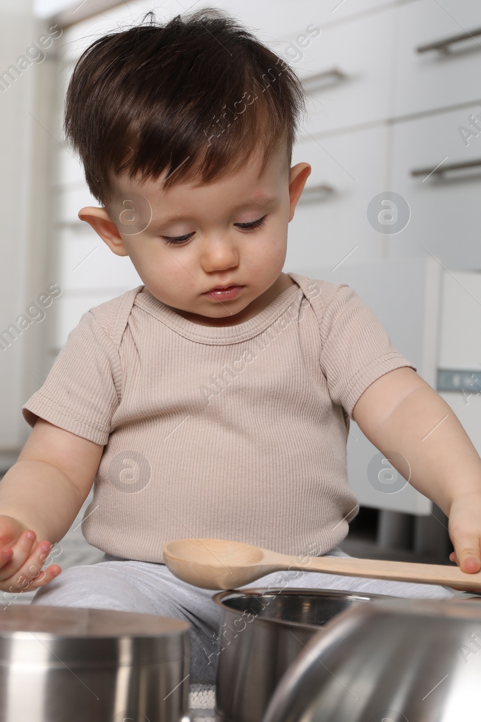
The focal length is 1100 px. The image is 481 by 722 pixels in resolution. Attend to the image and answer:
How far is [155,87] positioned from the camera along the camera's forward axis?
2.57 feet

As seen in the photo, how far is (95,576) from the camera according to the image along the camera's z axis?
0.70 meters

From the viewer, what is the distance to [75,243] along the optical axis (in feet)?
8.25

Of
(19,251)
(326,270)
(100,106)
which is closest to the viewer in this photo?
(100,106)

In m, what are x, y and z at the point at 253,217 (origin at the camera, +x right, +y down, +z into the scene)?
(0.01, -0.10, 0.77)

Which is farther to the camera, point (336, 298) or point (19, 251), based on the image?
point (19, 251)

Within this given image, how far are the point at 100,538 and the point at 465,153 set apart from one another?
89 cm

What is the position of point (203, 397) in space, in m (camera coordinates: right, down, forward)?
(-0.03, 0.03, 0.83)

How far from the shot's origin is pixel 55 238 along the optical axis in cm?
269

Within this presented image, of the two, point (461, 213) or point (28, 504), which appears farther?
point (461, 213)

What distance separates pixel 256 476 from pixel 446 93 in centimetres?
90

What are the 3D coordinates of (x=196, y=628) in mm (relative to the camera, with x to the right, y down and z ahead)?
(-31, 191, 793)

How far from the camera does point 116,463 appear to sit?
32.9 inches

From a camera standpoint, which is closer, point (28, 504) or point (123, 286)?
point (28, 504)

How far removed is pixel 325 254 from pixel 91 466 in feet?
3.21

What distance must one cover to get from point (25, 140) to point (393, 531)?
1.50 metres

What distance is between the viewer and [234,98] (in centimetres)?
78

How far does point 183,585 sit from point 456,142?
938 mm

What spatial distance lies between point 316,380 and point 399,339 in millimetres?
456

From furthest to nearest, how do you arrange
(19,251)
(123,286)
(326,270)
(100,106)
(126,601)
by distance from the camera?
(19,251), (123,286), (326,270), (100,106), (126,601)

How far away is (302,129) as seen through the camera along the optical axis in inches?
71.6

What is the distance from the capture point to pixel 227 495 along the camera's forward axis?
2.66ft

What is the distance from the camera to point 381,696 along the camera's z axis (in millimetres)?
437
